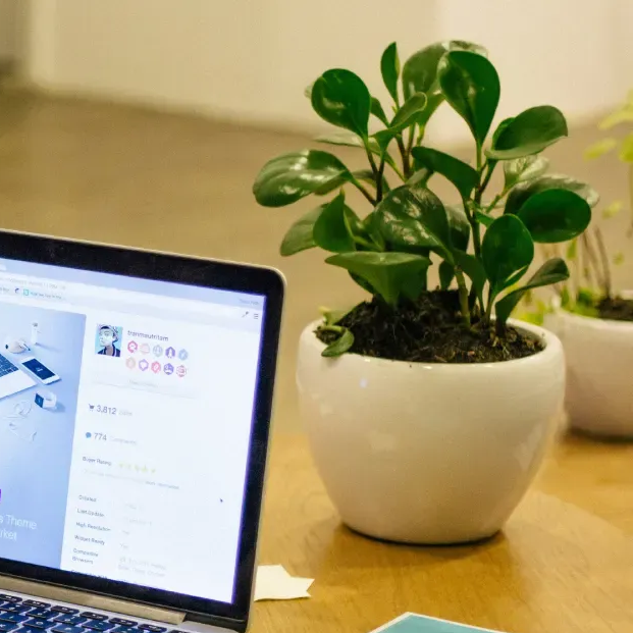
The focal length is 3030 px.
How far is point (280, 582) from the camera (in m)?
1.791
